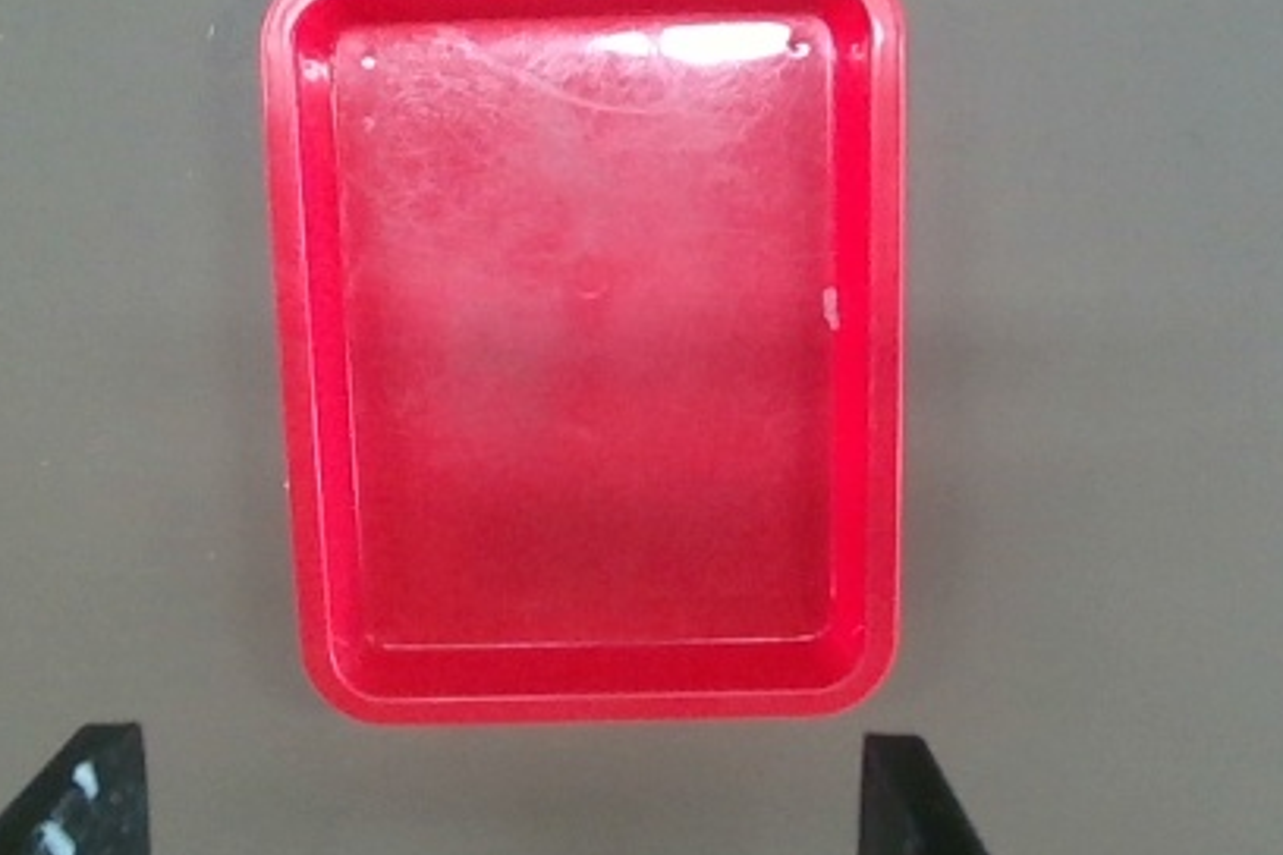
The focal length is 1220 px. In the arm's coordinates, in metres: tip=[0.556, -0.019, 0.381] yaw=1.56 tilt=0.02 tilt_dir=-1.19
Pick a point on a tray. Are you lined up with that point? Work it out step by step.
Tray: pixel (592, 187)
Going straight down, the gripper lands at: (581, 343)
Offset right in the picture ≈ 0.006 m
Offset up in the picture ≈ 0.069 m
Picture right, in the arm's axes = (cos(yaw), sin(yaw)) = (cos(1.56), sin(1.56)) = (0.011, 1.000)
Picture up, in the arm's axes = (-sin(yaw), cos(yaw)) = (-1.000, 0.011)
Move = offset right × picture right + offset up × picture up = 0.006 × (0.011, 1.000) + 0.069 × (-1.000, 0.011) = (-0.069, 0.007) m
Target = tip + move = (0.556, -0.019) + (-0.069, 0.007) = (0.487, -0.012) m
Distance to move = √((-0.069)² + 0.007²) = 0.069 m
Lined up (within 0.02 m)? 0.069 ≥ 0.02, so no
